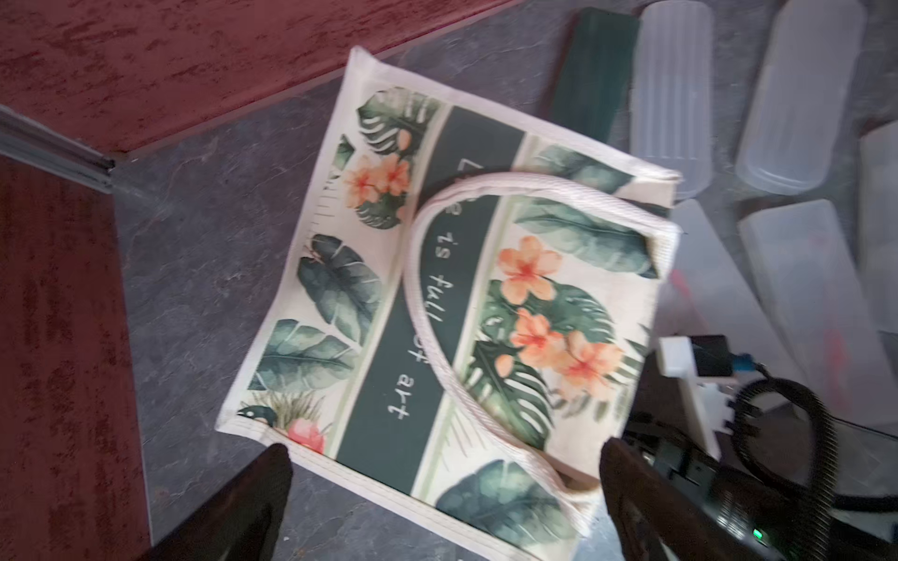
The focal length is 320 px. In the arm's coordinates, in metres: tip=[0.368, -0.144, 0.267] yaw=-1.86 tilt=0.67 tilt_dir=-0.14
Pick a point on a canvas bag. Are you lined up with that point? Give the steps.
Canvas bag: pixel (438, 291)
Going straight down, the gripper lands at: (466, 391)
Error right in the picture ≈ -0.019 m
Error up in the picture ≈ 0.065 m
Picture right, in the arm's axes = (cos(yaw), sin(yaw)) = (cos(-1.86), sin(-1.86)) = (-0.285, -0.958)
Picture up, in the arm's axes = (-sin(yaw), cos(yaw)) = (0.958, -0.285)
Move = error right × picture right + error up × picture up = -0.019 × (-0.285, -0.958) + 0.065 × (0.958, -0.285) = (0.068, 0.000) m
Goal = tip + move = (0.368, -0.144) + (0.068, 0.000) = (0.436, -0.144) m
Distance to move = √(0.068² + 0.000²) = 0.068 m
Lined up (within 0.02 m)? 0.068 ≥ 0.02, so no
